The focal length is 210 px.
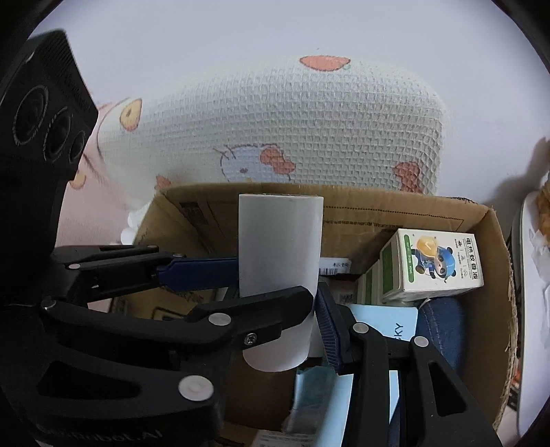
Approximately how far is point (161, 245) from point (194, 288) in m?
0.077

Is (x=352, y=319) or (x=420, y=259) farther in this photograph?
(x=420, y=259)

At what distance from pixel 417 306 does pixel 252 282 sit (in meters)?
0.138

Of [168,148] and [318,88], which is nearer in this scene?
[318,88]

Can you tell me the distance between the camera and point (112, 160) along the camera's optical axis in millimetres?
277

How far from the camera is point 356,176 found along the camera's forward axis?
0.749ft

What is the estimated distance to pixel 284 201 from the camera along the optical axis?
84 mm

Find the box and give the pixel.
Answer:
(487, 275)

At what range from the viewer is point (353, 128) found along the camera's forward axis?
178 mm

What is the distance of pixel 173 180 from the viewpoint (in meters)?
0.309

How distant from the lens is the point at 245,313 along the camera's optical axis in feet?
0.235

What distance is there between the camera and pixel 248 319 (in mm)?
69

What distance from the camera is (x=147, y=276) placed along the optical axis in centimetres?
9.5

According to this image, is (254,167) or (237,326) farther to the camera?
(254,167)

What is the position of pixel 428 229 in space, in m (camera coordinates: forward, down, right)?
(0.138, -0.003, 0.123)

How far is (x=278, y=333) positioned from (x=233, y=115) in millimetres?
205

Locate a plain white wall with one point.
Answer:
[240, 31]

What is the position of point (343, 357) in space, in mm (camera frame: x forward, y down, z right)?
(65, 46, 25)

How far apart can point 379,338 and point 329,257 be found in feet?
0.429
